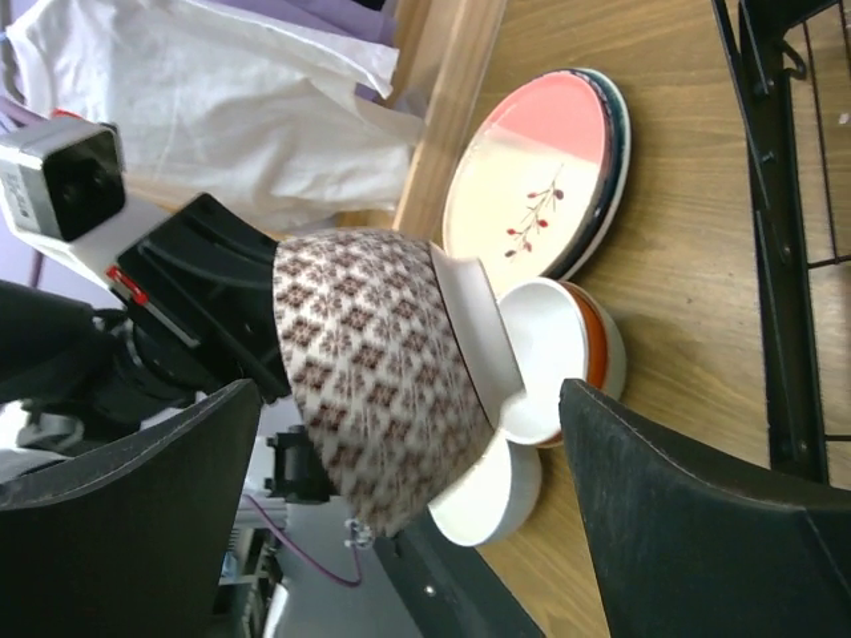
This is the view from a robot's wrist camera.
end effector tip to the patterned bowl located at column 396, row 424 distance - 0.01 m
